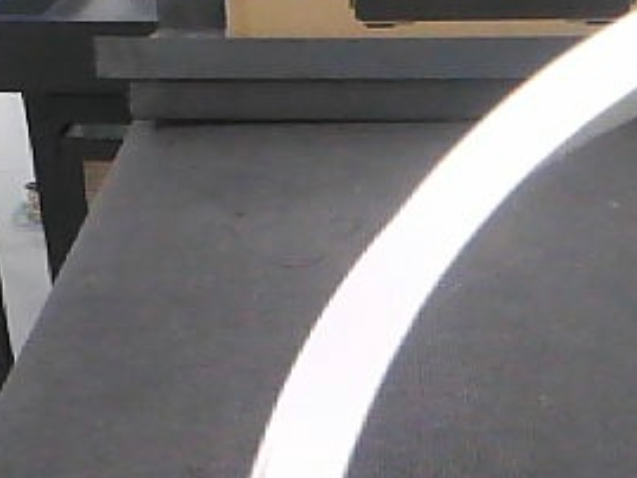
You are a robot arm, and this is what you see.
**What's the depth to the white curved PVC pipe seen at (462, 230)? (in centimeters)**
About 10.7 cm

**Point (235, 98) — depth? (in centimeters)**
About 108.6 cm

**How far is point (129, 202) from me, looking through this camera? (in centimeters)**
About 96.1 cm

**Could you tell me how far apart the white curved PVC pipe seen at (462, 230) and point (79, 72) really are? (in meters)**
About 1.489 m

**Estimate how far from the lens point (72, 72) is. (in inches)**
About 60.9 in

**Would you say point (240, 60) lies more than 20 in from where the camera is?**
Yes

